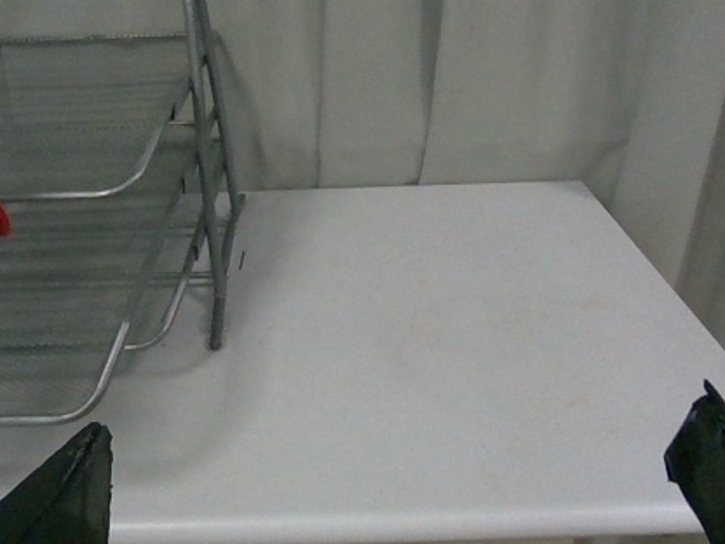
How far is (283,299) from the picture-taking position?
0.579 m

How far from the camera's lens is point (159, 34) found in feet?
2.093

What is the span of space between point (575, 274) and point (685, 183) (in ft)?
0.595

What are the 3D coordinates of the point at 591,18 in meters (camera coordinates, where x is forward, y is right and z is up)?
(0.670, 0.216, 0.240)

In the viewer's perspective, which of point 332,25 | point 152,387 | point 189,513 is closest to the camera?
point 189,513

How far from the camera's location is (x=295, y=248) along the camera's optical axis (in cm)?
64.8

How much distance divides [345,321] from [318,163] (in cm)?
24.4

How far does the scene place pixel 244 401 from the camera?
47.6 cm

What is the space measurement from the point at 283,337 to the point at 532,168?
0.368 m

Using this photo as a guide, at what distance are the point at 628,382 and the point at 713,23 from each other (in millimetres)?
359

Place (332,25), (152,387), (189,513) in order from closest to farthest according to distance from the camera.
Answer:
1. (189,513)
2. (152,387)
3. (332,25)

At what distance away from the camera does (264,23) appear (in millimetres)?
650

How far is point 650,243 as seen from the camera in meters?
0.763

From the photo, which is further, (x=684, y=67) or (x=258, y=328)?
(x=684, y=67)

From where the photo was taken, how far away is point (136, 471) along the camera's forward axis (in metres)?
0.424

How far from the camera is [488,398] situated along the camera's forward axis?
488mm

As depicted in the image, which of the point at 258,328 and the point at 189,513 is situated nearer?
the point at 189,513

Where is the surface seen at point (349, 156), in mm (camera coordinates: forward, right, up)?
(733, -15, 122)

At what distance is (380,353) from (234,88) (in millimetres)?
322

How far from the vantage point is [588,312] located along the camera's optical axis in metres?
0.582

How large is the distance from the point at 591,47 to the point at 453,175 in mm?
181

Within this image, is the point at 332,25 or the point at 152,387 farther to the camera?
the point at 332,25

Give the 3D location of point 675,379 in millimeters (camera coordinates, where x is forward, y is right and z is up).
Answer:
(515, 224, -77)
